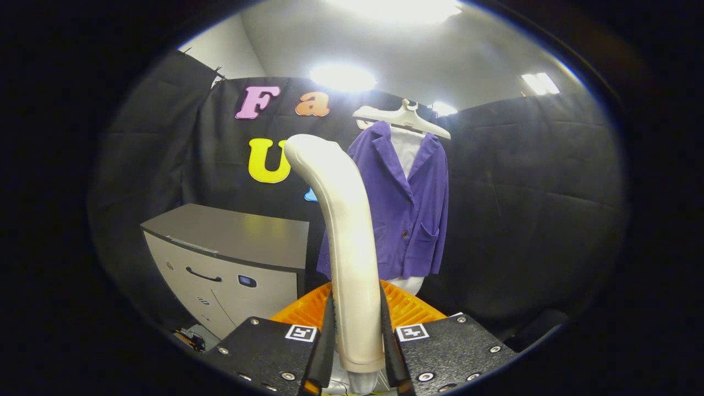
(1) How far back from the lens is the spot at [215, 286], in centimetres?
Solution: 30.9 cm
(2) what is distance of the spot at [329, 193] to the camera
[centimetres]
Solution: 11.4 cm
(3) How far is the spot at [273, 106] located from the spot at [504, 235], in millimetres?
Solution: 1545 mm
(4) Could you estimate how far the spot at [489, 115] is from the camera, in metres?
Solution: 0.714 m
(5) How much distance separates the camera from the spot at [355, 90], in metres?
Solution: 1.027 m
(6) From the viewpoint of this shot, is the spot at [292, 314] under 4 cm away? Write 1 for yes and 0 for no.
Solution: 0
